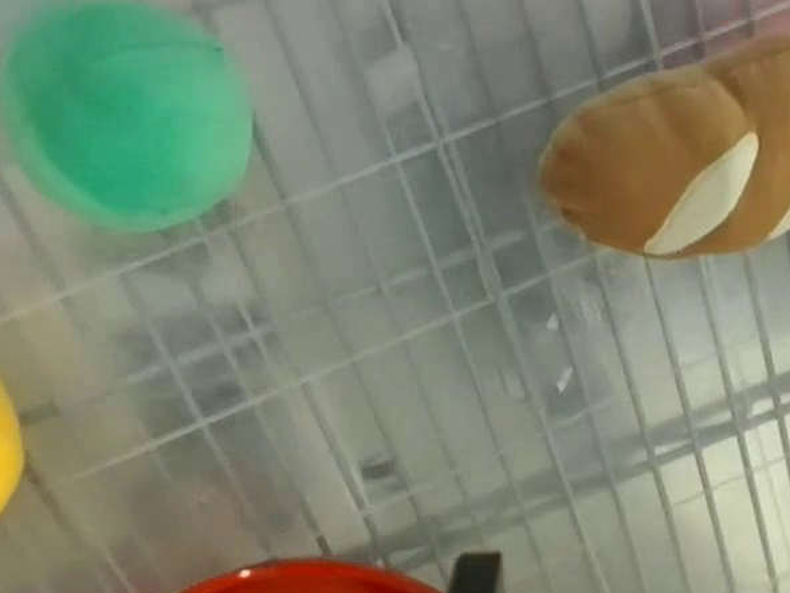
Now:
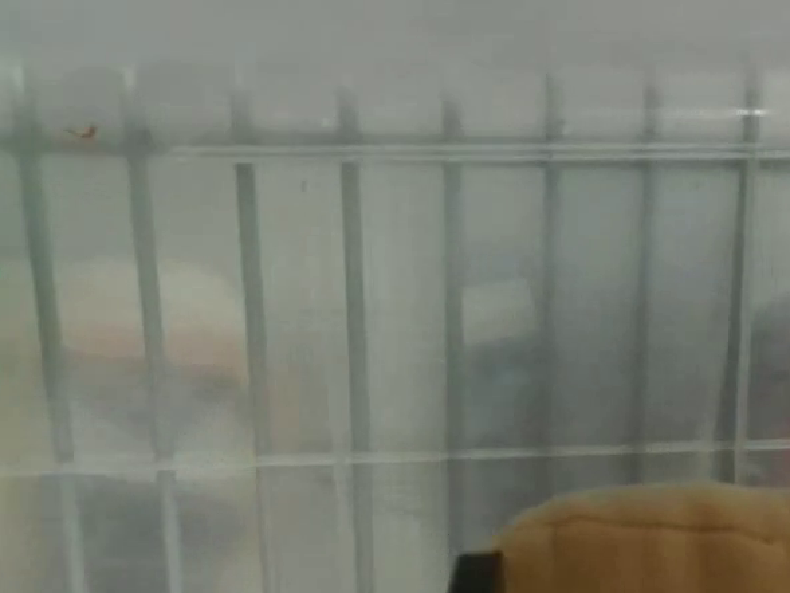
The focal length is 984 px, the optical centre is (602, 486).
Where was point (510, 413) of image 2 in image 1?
[520, 81]
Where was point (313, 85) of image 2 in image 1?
out of view
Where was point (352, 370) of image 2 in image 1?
[422, 86]
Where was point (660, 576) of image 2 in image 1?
[648, 117]
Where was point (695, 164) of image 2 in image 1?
out of view
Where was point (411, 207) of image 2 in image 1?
out of view
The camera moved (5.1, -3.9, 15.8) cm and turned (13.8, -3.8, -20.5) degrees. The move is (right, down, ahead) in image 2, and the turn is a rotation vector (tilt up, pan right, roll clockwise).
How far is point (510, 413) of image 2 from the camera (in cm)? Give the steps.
In image 1: (520, 81)
Lens distortion: small
With the camera's turn undone = (520, 81) rotated by (-13.8, 3.8, 20.5) degrees = (685, 341)
Parallax in x = 685 - 510 = 175 px
Pixels from centre = 685 - 602 = 83 px
Depth = (focal length * move right - pixels from centre * move ahead) / parallax = (984 * 5.1 - 83 * 15.8) / 175 = (5018.4 - 1311.4) / 175 = 3707 / 175 = 21.2 cm
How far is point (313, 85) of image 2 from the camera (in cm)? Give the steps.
In image 1: out of view, so can't triangulate
Depth by eye ~ 19.0 cm
